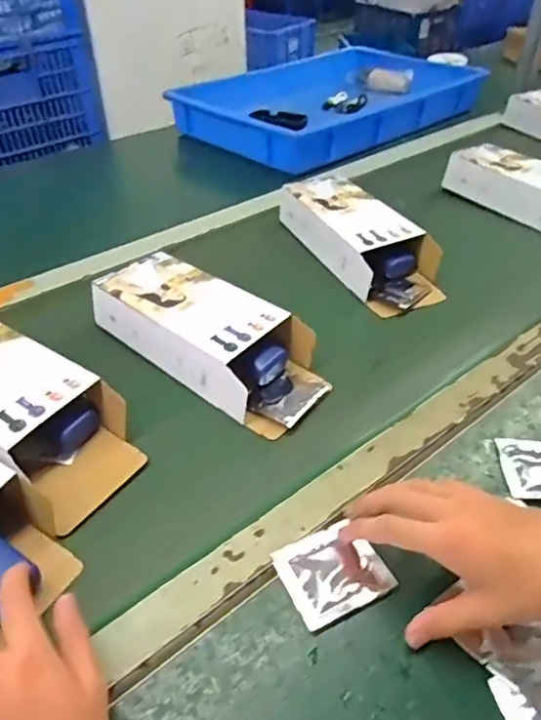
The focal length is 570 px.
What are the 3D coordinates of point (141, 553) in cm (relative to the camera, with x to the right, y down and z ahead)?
(-14.9, 22.3, 66.1)

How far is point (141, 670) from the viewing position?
36.3cm

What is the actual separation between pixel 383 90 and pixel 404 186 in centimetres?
43.9

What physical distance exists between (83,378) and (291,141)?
0.553m

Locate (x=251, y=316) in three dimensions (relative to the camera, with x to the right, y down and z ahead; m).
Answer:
(-0.019, -0.043, 0.563)

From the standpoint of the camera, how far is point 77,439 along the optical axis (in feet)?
1.594

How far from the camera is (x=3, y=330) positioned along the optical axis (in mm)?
542

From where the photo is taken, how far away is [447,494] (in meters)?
0.390

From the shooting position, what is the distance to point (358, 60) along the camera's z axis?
1300 millimetres

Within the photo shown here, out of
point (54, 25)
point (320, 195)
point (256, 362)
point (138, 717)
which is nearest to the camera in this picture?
point (138, 717)

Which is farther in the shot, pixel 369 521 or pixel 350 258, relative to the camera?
pixel 350 258

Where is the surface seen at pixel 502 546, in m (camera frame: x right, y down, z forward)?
(0.139, 0.112, 0.343)

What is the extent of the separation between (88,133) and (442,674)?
167.4 cm

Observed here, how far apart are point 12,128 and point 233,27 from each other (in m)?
0.768

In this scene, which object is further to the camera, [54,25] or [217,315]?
[54,25]

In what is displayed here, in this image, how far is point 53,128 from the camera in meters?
1.595

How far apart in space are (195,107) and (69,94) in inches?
30.04

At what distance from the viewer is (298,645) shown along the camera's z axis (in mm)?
377

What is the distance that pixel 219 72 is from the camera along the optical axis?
1.886 metres

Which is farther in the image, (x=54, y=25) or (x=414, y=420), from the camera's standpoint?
(x=54, y=25)

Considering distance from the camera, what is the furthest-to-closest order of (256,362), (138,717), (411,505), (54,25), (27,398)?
(54,25)
(256,362)
(27,398)
(411,505)
(138,717)

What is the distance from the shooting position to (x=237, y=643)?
377 mm

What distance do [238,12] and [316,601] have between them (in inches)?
73.56
